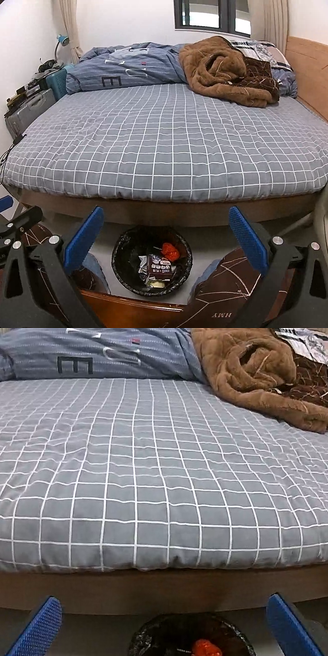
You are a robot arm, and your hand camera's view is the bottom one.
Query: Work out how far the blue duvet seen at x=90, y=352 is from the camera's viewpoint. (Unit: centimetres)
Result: The blue duvet seen at x=90, y=352 is at a depth of 92.5 centimetres.
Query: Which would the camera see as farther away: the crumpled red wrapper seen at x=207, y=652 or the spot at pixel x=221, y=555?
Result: Out of the crumpled red wrapper seen at x=207, y=652 and the spot at pixel x=221, y=555, the one further from the camera is the crumpled red wrapper seen at x=207, y=652.
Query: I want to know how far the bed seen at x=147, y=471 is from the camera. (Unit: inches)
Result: In this image, the depth of the bed seen at x=147, y=471 is roughly 18.5 inches.
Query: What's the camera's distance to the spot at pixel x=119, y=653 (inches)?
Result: From the viewpoint of this photo, the spot at pixel x=119, y=653 is 25.8 inches away.
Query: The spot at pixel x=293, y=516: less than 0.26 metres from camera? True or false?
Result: false
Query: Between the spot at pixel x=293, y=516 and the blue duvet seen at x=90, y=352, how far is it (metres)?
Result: The real-world distance between the blue duvet seen at x=90, y=352 and the spot at pixel x=293, y=516 is approximately 0.965 metres.
